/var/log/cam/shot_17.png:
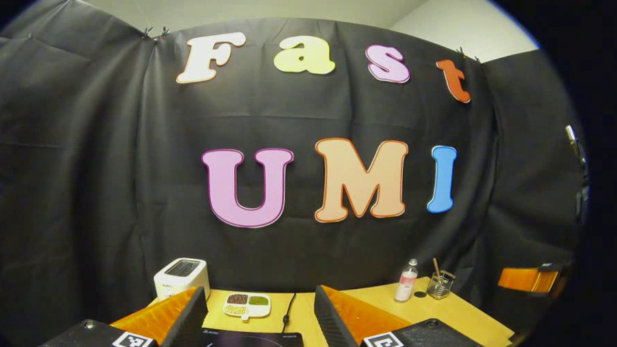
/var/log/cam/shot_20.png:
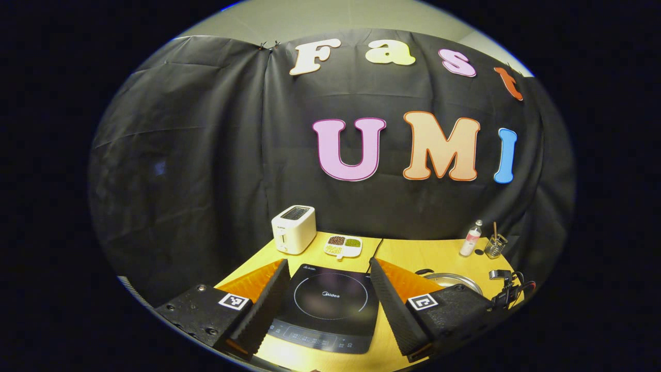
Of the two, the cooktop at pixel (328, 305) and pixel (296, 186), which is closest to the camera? the cooktop at pixel (328, 305)
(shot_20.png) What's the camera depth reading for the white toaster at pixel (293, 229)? 0.540 m
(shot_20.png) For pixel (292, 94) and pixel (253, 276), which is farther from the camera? pixel (292, 94)
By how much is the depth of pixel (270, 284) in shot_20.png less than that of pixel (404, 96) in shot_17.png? 0.668 m
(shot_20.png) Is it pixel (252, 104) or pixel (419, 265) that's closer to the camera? pixel (419, 265)
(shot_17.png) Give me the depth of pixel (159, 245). 0.597 m
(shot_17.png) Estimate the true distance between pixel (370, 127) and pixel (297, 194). 0.364 m
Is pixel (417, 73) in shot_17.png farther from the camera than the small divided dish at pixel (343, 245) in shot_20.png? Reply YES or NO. YES
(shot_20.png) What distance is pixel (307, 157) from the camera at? 0.677 m
